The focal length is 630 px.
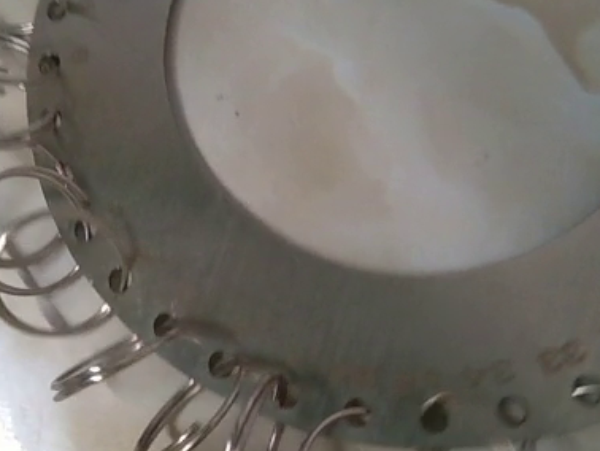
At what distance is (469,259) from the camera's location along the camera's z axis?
10.5cm

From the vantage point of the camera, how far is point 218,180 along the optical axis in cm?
11.1

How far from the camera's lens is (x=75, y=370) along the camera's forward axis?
0.10 metres

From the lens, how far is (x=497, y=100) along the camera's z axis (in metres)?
0.11

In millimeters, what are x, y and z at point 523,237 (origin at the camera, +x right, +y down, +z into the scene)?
(36, 2, 106)

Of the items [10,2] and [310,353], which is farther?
[10,2]

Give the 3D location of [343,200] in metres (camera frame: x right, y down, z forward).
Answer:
(0.007, -0.004, 0.109)

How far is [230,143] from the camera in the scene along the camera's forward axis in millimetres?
113

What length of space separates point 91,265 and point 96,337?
0.01 meters

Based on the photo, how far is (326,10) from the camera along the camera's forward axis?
0.390 feet

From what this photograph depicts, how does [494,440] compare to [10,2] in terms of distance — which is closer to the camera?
[494,440]

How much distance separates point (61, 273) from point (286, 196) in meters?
0.04

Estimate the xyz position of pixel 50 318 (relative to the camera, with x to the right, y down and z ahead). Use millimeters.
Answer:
(-44, 16, 105)

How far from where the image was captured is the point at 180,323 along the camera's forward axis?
0.10 meters

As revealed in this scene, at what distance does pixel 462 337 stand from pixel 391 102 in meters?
0.04

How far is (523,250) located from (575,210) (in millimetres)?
11

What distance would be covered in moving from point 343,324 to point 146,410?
3.6 cm

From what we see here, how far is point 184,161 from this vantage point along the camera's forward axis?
0.11 metres

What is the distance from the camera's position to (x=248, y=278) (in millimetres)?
105
